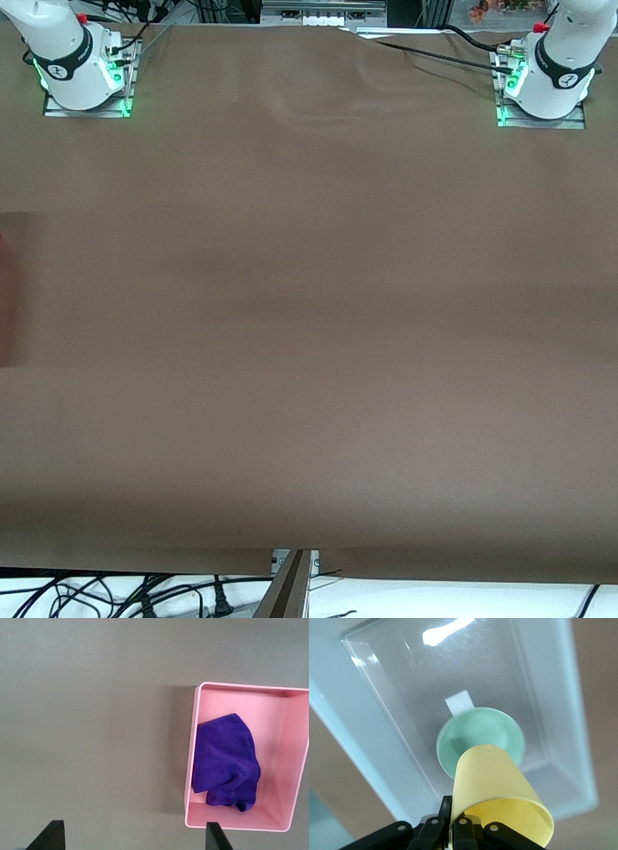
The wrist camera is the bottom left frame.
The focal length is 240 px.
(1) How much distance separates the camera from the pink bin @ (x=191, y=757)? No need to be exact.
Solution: 52 centimeters
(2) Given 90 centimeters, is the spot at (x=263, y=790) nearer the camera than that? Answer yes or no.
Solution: yes
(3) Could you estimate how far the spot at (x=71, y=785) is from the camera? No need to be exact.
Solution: 62 centimeters
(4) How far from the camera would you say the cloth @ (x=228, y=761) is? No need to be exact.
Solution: 58 centimeters
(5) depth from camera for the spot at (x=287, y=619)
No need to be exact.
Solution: 53 centimeters
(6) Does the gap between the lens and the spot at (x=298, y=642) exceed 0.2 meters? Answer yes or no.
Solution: yes
